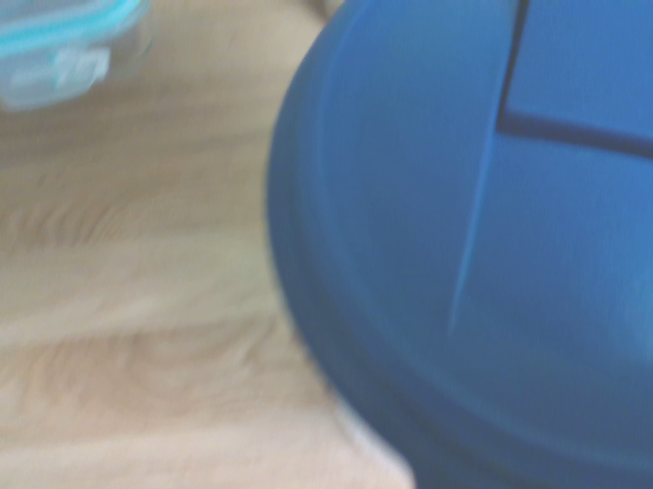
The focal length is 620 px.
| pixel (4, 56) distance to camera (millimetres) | 314 |
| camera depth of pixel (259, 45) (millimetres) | 386 |
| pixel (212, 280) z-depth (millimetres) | 333 |
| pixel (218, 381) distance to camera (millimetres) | 314 |
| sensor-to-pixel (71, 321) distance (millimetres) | 325 |
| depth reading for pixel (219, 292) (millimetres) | 331 |
